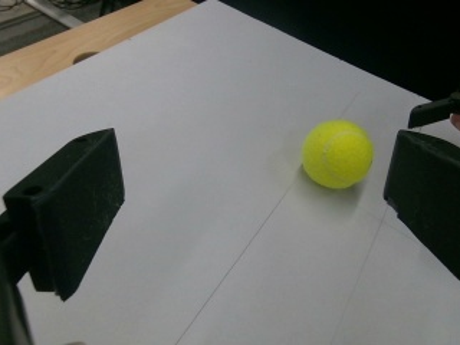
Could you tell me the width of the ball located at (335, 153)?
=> Approx. 2.5 in.
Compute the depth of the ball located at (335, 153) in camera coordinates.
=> Approx. 10.9 in.
